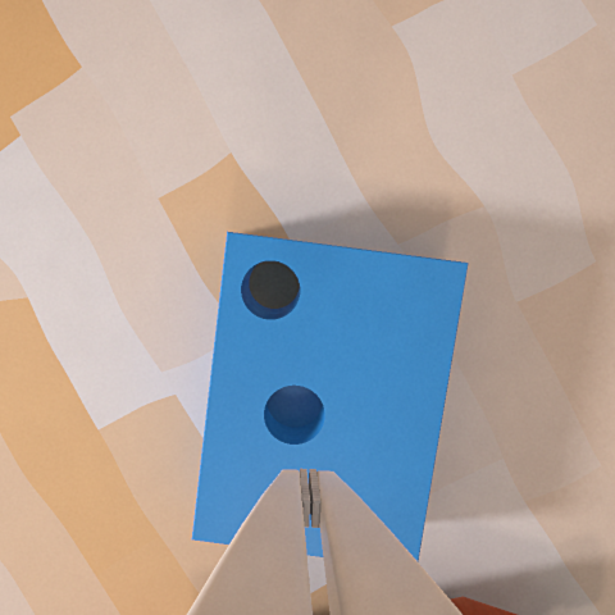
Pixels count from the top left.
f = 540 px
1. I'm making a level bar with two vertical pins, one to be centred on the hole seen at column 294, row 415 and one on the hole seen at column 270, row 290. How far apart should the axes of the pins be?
2.0 inches.
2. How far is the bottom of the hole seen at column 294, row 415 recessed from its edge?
0.8 inches.
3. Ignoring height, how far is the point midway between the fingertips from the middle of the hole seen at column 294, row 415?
0.2 inches.
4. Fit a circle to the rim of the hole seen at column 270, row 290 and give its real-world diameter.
0.9 inches.
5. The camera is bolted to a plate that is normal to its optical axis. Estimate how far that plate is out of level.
7 deg.
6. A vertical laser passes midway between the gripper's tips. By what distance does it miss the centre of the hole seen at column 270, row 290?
1.9 inches.
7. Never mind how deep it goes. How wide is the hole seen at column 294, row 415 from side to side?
0.9 inches.
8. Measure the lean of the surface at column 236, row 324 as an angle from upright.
90 deg.
